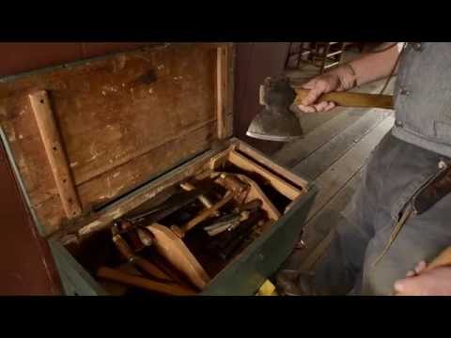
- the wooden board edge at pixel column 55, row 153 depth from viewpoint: 40 inches
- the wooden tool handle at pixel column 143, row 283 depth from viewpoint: 45 inches
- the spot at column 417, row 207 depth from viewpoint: 41 inches
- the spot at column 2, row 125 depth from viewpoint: 36 inches
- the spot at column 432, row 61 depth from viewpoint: 39 inches
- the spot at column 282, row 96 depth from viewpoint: 43 inches
